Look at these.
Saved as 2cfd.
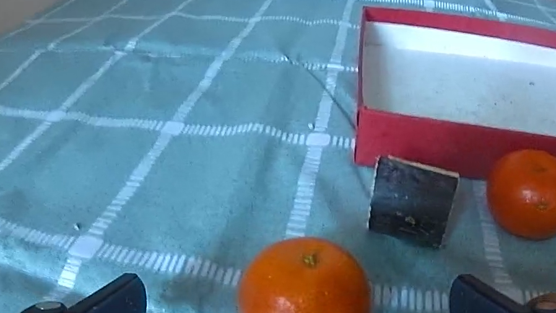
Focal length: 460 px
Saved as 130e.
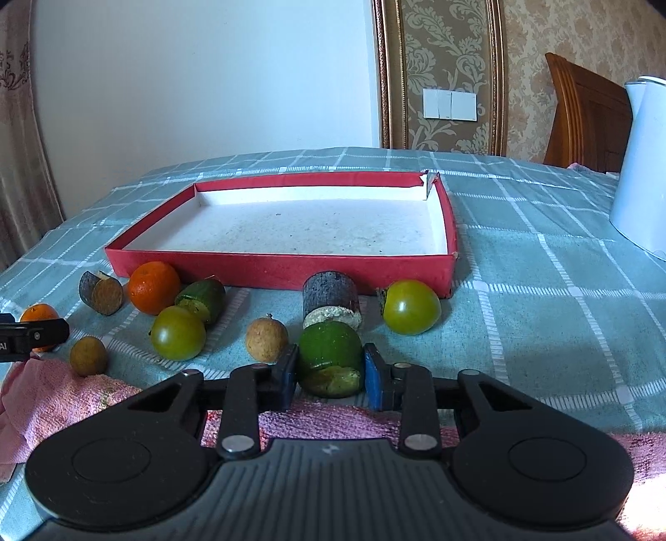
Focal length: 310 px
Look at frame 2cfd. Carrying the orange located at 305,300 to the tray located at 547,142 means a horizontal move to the right in the frame.
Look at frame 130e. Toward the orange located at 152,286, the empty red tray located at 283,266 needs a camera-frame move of 9.7 cm left, 1.4 cm down and 1.0 cm back.
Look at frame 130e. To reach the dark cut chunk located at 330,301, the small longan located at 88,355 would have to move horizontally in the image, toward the right.
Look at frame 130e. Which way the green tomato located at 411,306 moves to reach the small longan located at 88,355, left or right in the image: left.
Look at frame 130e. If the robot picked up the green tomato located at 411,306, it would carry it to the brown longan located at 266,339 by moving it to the left in the frame.
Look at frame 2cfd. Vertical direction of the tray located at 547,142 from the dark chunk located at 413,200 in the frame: up
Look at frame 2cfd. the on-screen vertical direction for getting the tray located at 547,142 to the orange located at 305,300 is down
